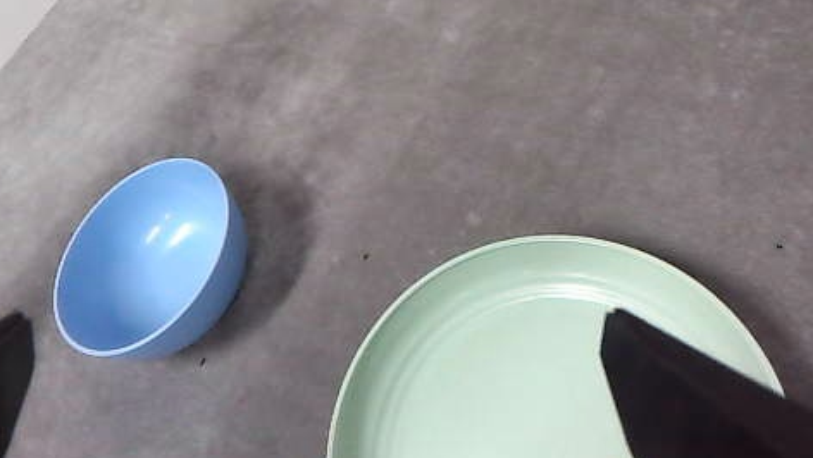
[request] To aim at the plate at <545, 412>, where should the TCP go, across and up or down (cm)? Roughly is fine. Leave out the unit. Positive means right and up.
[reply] [10, -17]
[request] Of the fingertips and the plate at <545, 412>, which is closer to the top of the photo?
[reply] The fingertips
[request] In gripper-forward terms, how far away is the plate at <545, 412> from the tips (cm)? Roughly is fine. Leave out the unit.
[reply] 19
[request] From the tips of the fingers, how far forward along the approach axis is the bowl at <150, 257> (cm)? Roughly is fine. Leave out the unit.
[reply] 37
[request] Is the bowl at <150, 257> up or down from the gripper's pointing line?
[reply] down
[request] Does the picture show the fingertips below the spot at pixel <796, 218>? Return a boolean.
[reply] True
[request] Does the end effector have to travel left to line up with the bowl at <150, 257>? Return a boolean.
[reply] True
